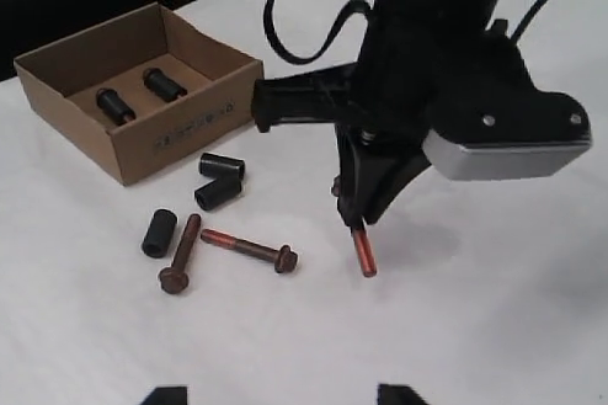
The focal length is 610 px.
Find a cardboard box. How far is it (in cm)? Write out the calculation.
Pixel: (62, 74)
Edge pixels: (56, 127), (243, 52)
Span in pixels = √((243 − 56)² + (127 − 52)²) = 201 px
True span ≈ 16.6 cm
Distance = focal length × true span ÷ span in pixels = 610 × 16.6 ÷ 201 = 50.4 cm
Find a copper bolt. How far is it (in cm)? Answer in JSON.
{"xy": [363, 246], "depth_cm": 36.0}
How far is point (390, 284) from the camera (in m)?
0.42
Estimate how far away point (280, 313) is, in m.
0.40
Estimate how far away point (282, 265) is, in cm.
40.7
